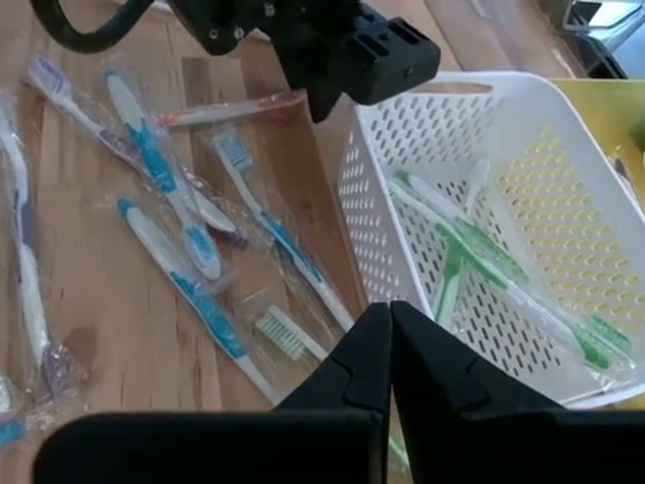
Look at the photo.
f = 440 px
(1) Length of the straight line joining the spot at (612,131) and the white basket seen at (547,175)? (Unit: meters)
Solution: 0.160
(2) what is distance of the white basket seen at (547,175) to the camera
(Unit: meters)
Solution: 0.281
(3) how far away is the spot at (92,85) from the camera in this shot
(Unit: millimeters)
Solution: 309
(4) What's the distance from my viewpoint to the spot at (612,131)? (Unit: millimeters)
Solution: 378
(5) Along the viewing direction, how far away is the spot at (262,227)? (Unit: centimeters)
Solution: 27.7
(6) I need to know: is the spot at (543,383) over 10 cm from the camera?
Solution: Yep
